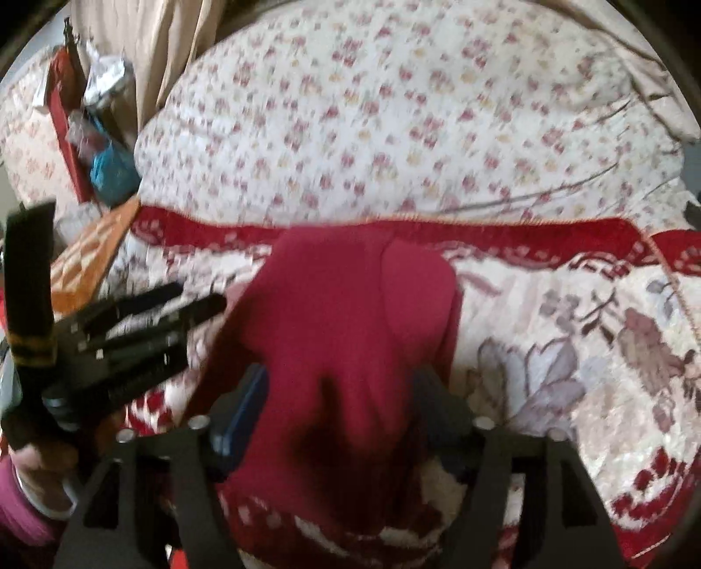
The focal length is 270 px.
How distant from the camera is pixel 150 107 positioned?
586mm

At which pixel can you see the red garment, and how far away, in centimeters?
(351, 315), 19.8 centimeters

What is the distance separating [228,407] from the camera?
0.266ft

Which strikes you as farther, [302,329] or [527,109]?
[527,109]

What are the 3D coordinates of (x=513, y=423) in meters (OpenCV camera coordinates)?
(0.139, 0.099, 0.164)

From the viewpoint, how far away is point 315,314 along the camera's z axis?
0.205 metres

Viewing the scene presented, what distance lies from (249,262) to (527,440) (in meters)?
0.411

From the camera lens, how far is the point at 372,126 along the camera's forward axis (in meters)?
0.411

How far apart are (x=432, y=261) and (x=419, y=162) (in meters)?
0.275

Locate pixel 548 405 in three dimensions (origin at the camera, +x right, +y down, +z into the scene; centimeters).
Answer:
(17.5, 8.8, 16.0)

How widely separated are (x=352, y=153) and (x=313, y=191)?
10.4 cm

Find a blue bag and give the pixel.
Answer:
(110,171)

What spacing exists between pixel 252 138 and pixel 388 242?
0.474 m

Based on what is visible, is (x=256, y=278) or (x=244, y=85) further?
(x=244, y=85)

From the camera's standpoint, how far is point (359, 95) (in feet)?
1.298

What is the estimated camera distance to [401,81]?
0.363 metres

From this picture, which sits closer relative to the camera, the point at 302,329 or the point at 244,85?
the point at 302,329

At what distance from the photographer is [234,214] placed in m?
0.565

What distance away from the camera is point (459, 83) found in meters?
0.335
